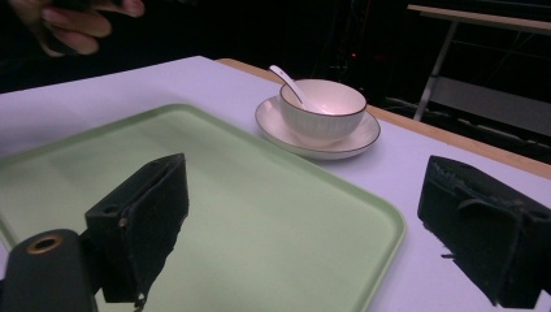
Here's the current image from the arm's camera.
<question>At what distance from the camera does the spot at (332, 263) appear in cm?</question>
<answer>24.2 cm</answer>
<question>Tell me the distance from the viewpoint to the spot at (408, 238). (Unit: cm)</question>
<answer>27.4 cm</answer>
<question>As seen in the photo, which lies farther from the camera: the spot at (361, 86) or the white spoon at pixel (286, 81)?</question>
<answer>The spot at (361, 86)</answer>
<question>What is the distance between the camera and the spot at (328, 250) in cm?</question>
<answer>25.4 cm</answer>
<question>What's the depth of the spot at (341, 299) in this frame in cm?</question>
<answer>21.6 cm</answer>
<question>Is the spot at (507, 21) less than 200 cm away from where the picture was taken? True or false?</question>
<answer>True</answer>
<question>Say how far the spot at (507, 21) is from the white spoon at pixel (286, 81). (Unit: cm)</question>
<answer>122.1 cm</answer>
